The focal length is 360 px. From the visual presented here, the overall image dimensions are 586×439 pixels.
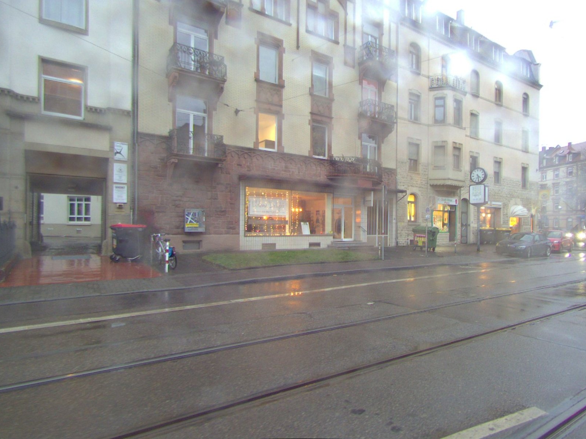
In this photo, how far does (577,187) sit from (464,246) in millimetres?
40996

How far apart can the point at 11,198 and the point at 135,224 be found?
4556 mm

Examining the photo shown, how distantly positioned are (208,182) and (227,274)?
7.60 m

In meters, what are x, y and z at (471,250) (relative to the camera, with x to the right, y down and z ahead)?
(10.76, 1.79, 21.30)

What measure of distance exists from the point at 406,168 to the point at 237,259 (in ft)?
54.9

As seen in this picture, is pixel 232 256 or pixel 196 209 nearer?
pixel 232 256

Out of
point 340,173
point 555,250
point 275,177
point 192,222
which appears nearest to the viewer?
point 192,222

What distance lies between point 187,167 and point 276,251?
5793 millimetres

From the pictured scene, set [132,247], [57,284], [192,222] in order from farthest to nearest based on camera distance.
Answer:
[192,222] > [132,247] > [57,284]

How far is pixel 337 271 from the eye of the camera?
12222 mm

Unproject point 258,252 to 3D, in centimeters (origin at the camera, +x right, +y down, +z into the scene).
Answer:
(-142, 132, 1505)

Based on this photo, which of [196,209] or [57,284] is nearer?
[57,284]

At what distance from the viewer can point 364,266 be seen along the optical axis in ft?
43.2

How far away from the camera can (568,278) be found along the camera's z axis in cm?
1011

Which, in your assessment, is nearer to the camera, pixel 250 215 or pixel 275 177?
pixel 275 177

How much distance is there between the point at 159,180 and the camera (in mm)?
16164

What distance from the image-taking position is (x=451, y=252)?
19.4 meters

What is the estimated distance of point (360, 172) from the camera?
79.9 feet

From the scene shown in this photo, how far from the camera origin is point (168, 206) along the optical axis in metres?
16.4

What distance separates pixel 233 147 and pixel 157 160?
3.66m

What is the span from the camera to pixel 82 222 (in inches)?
1362

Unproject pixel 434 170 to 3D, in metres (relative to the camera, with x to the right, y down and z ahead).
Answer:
(10.41, -3.46, 26.13)

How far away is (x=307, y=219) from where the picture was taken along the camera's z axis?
2466 centimetres
